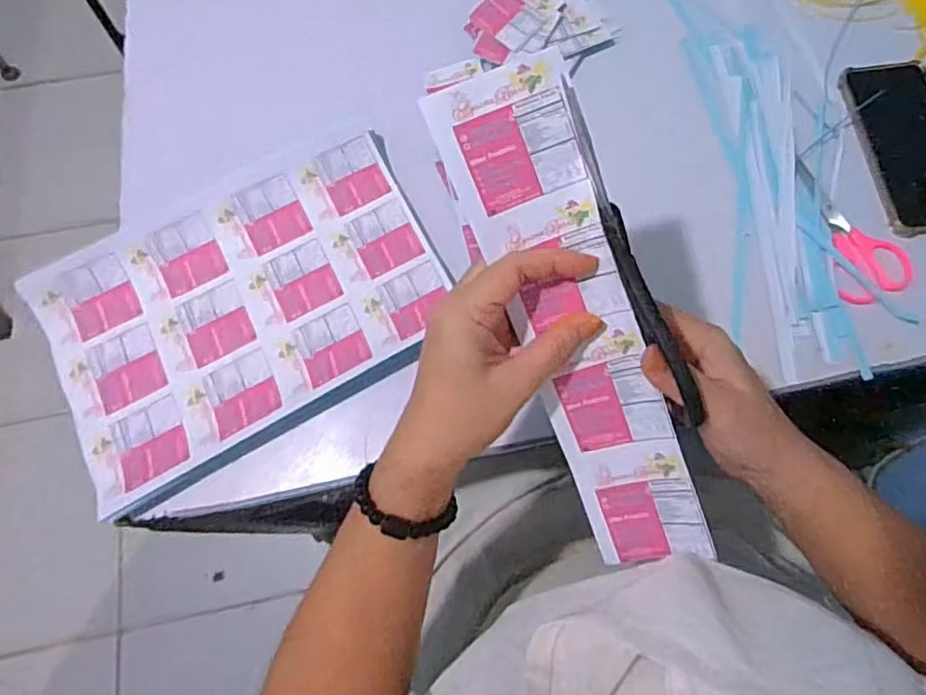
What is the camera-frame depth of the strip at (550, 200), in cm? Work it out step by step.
Opposite edges: (484, 71), (681, 556)
Actual size across the line of sight ≈ 28.4 cm
Size in the image = √((681 - 484)² + (556 - 71)²) = 523 px
Focal length ≈ 640 px
Distance from the camera = focal length · actual size / size in the image = 640 · 28.4 / 523 = 34.8 cm
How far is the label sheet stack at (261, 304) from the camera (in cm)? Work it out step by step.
Opposite edges: (67, 404), (427, 235)
Actual size across the line of sight ≈ 31.9 cm
Size in the image = √((427 - 67)² + (404 - 235)²) = 398 px
Distance from the camera = focal length · actual size / size in the image = 640 · 31.9 / 398 = 51.3 cm
